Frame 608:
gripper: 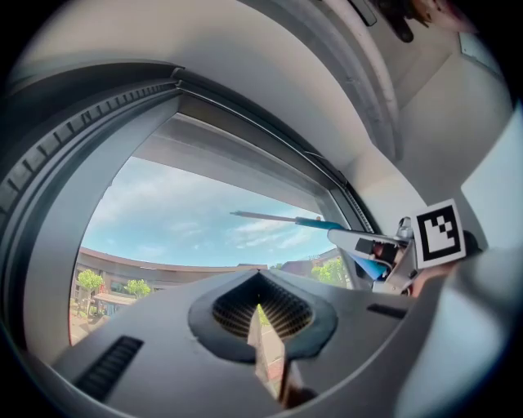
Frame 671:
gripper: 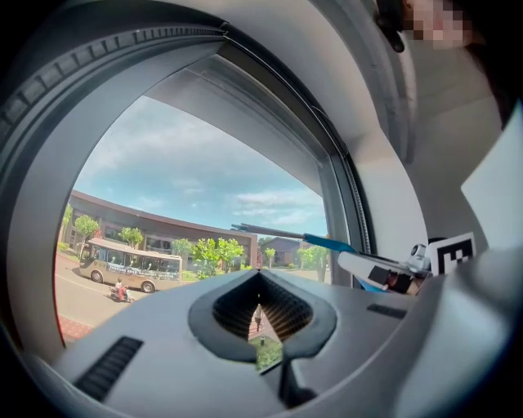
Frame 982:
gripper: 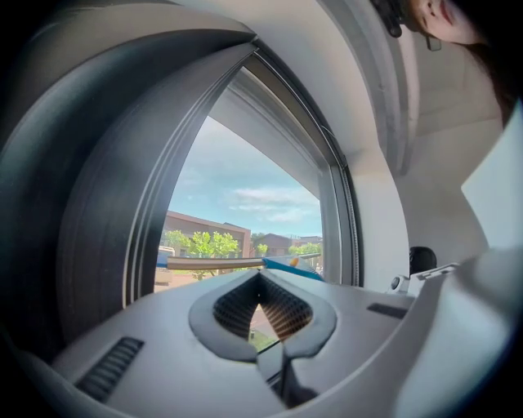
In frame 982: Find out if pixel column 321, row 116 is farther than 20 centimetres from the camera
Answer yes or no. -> yes
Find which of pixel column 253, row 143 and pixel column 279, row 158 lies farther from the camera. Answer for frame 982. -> pixel column 279, row 158
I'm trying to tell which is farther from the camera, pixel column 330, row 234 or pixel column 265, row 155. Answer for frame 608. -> pixel column 265, row 155
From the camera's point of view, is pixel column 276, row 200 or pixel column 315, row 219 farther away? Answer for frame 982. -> pixel column 315, row 219
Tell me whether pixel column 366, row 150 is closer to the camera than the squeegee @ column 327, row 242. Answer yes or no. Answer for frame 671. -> no
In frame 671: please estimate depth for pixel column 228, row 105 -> 35.9 centimetres
